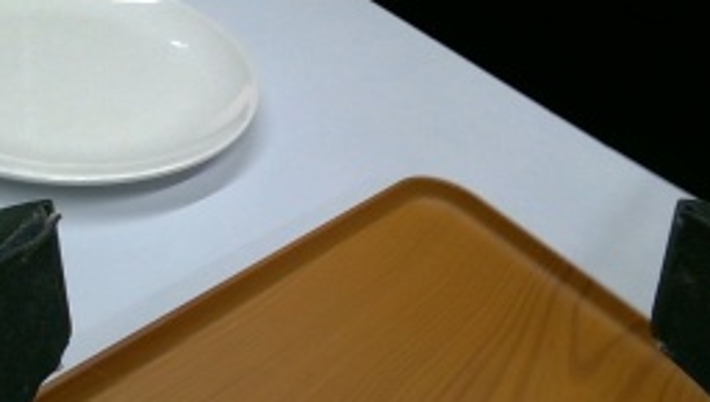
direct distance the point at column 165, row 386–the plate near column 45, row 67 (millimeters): 196
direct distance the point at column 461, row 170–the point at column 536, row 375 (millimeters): 151
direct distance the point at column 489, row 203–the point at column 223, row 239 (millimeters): 169
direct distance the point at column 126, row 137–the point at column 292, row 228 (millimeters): 94
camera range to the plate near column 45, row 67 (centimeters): 30.7
